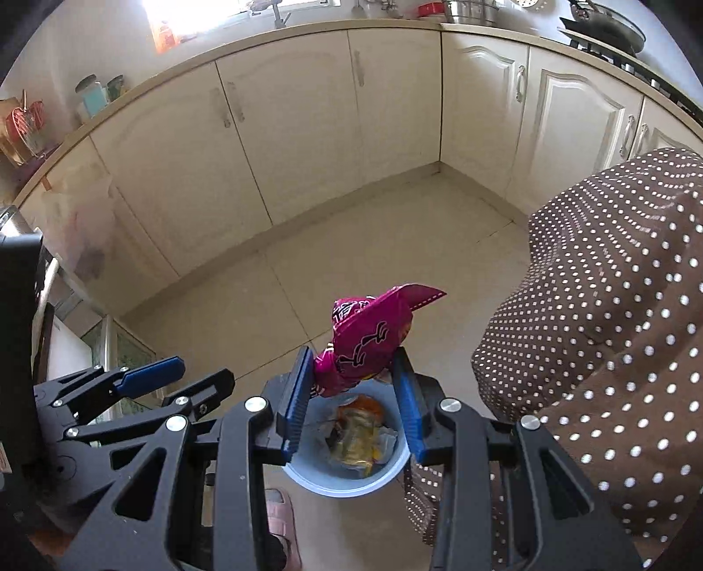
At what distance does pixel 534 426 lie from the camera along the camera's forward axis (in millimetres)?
63

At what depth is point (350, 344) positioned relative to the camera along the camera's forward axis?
0.114 meters

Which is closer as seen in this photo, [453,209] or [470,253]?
[470,253]

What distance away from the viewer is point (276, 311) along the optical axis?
2.897 feet

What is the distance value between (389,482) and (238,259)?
96.1 centimetres

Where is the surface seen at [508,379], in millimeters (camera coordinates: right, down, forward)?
(159, 93, 230)

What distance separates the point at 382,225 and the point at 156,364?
101.2 cm

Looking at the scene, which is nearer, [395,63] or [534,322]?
[534,322]

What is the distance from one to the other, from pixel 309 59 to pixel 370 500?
1248 millimetres

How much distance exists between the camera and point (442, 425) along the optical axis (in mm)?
75

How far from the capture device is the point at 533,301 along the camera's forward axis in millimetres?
228

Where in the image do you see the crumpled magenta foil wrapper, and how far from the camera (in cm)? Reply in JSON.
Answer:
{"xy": [371, 338], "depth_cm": 11.5}

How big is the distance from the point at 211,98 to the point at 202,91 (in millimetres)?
38

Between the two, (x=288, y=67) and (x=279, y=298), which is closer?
(x=288, y=67)

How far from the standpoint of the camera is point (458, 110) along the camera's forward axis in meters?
0.920

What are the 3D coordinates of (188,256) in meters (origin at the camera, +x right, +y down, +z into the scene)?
(-0.620, -0.119, 0.900)

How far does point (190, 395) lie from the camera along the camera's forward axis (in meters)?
0.118

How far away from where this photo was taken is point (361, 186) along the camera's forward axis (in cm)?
111.3
